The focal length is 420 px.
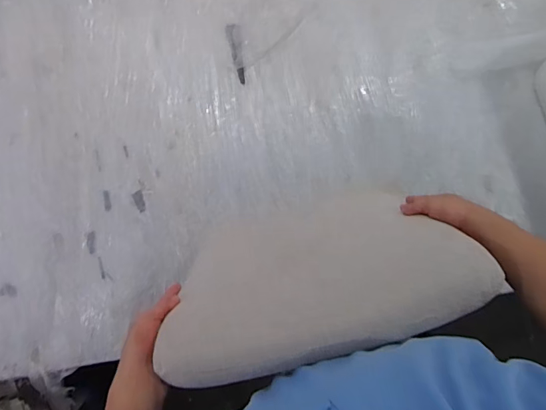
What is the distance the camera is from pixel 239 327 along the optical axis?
0.515 meters

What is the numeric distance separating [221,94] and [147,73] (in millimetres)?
190

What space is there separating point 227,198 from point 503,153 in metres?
0.587

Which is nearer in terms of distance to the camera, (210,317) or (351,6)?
(210,317)

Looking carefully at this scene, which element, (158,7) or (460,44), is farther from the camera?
(158,7)

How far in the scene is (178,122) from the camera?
0.983 m

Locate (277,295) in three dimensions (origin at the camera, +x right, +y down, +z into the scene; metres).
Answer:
(0.006, 0.115, 0.539)

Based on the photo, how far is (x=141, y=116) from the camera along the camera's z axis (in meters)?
0.996

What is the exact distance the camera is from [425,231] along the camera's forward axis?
58.1 cm

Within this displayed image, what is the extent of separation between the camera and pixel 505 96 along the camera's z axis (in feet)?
2.885

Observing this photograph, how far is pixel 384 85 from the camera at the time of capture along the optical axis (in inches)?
36.76

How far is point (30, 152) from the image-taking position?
3.330 feet

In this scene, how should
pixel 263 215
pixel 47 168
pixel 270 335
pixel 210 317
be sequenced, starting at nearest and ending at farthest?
pixel 270 335
pixel 210 317
pixel 263 215
pixel 47 168

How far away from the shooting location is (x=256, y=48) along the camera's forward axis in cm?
98.5

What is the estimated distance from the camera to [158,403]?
532mm

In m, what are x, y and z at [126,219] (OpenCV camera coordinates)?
(-0.331, 0.032, 0.953)

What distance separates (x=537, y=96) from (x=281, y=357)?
2.501 feet

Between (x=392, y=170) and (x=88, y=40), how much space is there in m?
0.803

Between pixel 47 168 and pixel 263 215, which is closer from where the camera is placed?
pixel 263 215

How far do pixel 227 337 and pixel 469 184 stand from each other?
25.52 inches

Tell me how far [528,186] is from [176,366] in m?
0.746

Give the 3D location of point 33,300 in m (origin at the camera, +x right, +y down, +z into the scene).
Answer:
(-0.534, 0.213, 0.940)

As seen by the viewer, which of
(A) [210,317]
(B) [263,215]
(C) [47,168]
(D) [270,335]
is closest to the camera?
(D) [270,335]
